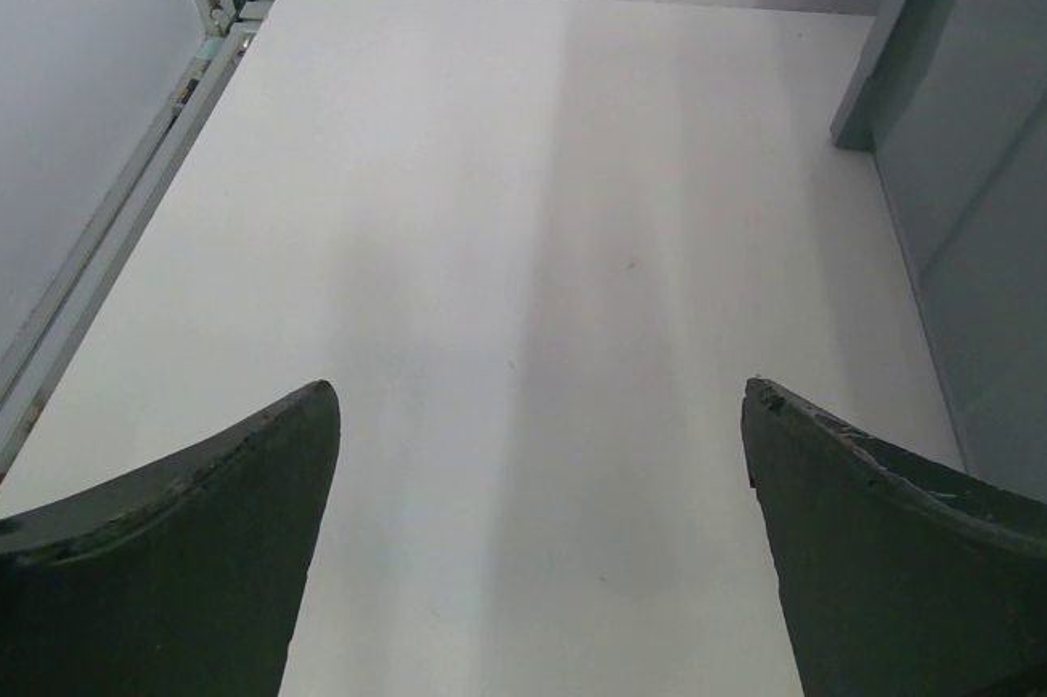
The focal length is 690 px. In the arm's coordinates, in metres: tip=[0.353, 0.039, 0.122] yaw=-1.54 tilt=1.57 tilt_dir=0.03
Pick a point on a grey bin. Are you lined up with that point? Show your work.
Grey bin: pixel (1031, 110)
Going straight down, the gripper lands at: (534, 581)
Gap right in the image ~ 0.177 m
Gap up in the image ~ 0.130 m
Image right, in the arm's axes = (cos(yaw), sin(yaw)) = (cos(-1.54), sin(-1.54)) = (0.031, -1.000)
Image up, in the arm's axes = (-sin(yaw), cos(yaw)) = (1.000, 0.031)
Move = gap right * image right + gap up * image up = 0.177 * (0.031, -1.000) + 0.130 * (1.000, 0.031) = (0.135, -0.173) m
Target = tip + move = (0.353, 0.039) + (0.135, -0.173) = (0.488, -0.134) m
Distance to move = sqrt(0.135**2 + (-0.173)**2) = 0.219 m
Lined up (within 0.02 m)? 0.219 >= 0.02, so no
